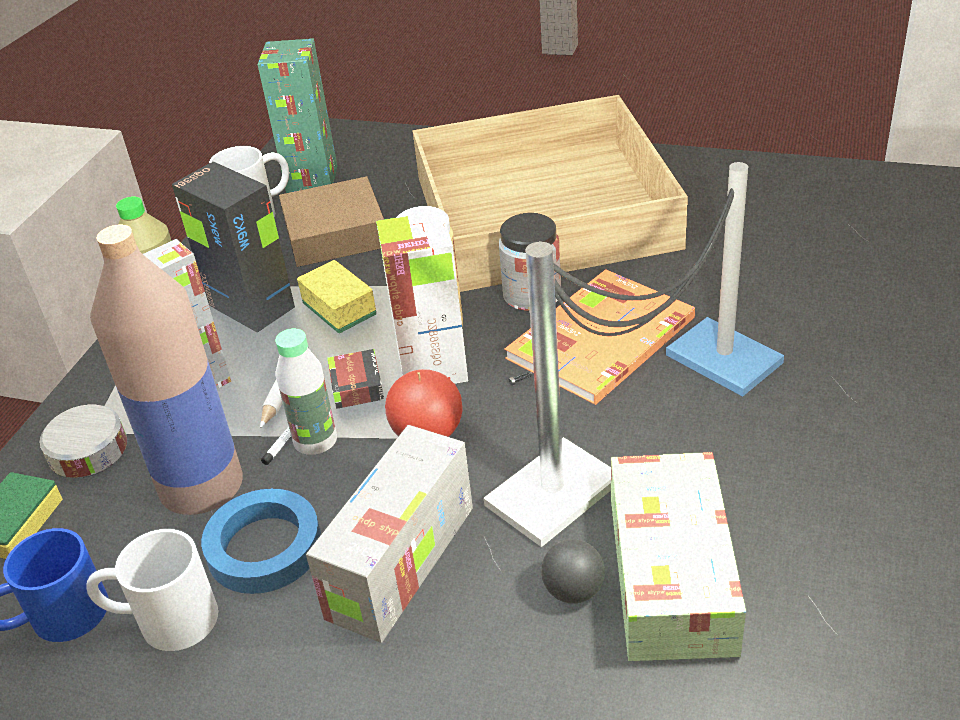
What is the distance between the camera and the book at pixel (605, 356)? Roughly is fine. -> 1.3 m.
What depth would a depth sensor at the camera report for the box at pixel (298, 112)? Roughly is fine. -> 1.5 m.
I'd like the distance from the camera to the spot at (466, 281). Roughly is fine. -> 1.4 m.
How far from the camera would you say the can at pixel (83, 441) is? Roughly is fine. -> 1.2 m.
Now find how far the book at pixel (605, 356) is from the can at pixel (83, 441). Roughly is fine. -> 0.6 m.
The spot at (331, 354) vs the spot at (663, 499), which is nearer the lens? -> The spot at (663, 499).
